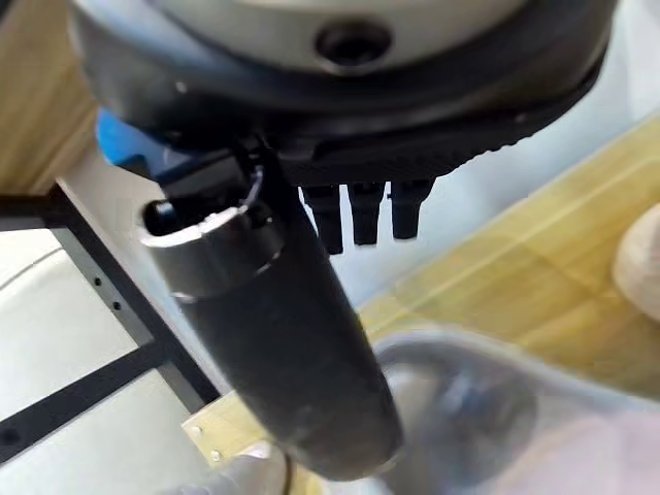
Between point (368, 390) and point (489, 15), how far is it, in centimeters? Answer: 8
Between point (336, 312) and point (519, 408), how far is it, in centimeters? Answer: 16
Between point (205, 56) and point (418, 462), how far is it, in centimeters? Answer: 21
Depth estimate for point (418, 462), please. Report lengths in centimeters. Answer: 18
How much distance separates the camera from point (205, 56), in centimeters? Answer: 4
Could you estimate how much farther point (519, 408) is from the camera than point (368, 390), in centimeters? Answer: 9
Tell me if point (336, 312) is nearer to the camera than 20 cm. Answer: Yes
